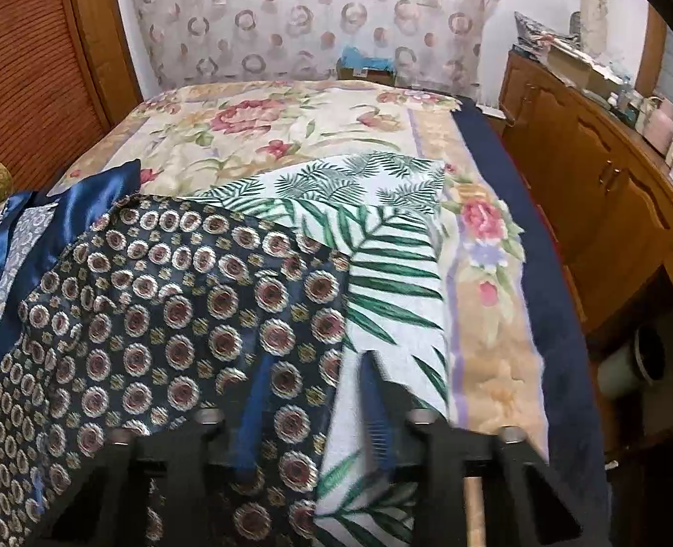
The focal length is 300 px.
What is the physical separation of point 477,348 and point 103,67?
67.90 inches

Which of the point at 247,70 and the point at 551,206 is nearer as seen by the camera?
the point at 551,206

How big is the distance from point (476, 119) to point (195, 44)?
174.7 centimetres

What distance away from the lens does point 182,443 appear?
0.202 ft

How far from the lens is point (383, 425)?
0.075 m

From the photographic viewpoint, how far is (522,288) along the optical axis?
1.712 ft

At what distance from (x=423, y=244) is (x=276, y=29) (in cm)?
192.2

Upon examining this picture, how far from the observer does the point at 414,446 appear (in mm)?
68

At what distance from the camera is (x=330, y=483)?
10.7 cm

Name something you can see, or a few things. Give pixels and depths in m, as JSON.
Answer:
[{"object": "palm-leaf cloth", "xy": [381, 252], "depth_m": 0.179}]

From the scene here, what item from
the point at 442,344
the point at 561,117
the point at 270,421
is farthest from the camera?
the point at 561,117

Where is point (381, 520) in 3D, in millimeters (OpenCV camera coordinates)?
(20, 100, 98)

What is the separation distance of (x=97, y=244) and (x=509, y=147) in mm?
1970

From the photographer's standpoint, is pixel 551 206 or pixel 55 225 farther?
pixel 551 206

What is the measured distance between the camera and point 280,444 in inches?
4.46

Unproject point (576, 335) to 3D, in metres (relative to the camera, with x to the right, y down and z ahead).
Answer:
(0.468, 0.114, 0.464)

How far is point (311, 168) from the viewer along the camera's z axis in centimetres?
59.8

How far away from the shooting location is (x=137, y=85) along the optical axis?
5.224 feet
